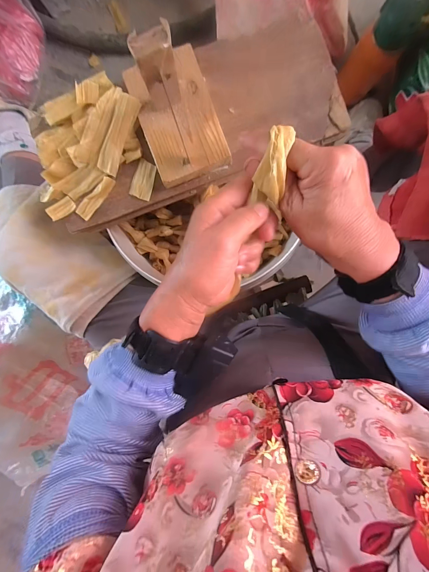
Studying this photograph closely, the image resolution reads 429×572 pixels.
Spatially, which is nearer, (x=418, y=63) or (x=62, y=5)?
(x=418, y=63)

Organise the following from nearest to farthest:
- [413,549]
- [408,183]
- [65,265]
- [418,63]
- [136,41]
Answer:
1. [413,549]
2. [136,41]
3. [408,183]
4. [65,265]
5. [418,63]

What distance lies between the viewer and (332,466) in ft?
0.57

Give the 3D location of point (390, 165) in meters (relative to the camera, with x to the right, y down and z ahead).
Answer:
(0.273, -0.187, 0.417)

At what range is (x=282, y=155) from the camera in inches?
7.82

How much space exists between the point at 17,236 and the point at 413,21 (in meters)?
0.68

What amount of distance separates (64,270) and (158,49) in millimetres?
295

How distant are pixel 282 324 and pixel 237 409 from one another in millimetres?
145

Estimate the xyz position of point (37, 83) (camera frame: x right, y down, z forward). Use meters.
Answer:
(-0.407, -0.465, 0.617)

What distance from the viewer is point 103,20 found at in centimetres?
62.2

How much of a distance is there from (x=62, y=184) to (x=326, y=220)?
320 mm

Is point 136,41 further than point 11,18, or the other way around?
point 11,18

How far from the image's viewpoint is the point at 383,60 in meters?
0.46

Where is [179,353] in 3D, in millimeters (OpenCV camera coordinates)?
(-33, 63, 251)

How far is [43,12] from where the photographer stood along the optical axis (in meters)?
0.61

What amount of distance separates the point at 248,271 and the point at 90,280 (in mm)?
261

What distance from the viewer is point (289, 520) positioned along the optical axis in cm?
15.8

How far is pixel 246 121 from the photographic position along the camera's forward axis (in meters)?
0.34

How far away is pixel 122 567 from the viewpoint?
0.508 feet

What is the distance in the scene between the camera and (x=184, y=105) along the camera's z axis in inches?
12.54

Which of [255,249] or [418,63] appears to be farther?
[418,63]

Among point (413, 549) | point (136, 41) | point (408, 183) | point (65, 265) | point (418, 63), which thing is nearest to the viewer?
point (413, 549)

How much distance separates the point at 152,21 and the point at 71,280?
25.52 inches
